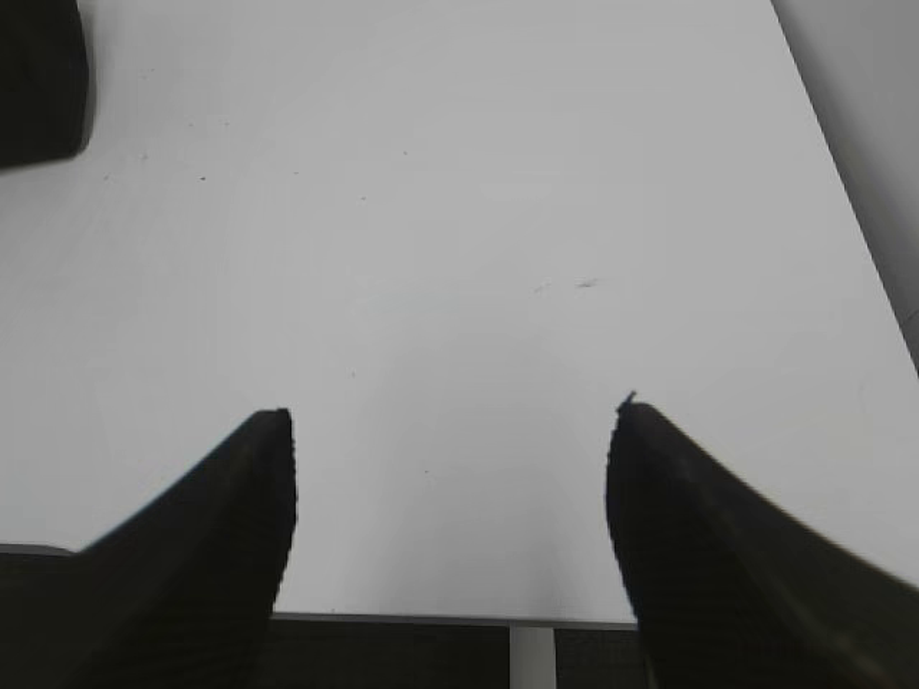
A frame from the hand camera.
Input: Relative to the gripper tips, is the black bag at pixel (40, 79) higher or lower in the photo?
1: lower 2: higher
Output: 2: higher
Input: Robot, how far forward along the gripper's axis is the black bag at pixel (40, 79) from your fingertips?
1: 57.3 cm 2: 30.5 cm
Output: 2: 30.5 cm
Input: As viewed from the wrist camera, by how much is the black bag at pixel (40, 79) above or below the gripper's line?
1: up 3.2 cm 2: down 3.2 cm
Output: 1: up 3.2 cm
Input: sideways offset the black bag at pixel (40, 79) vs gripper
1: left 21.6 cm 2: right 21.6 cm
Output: 1: left 21.6 cm
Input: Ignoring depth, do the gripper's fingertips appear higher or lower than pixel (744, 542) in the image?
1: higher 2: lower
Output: 1: higher
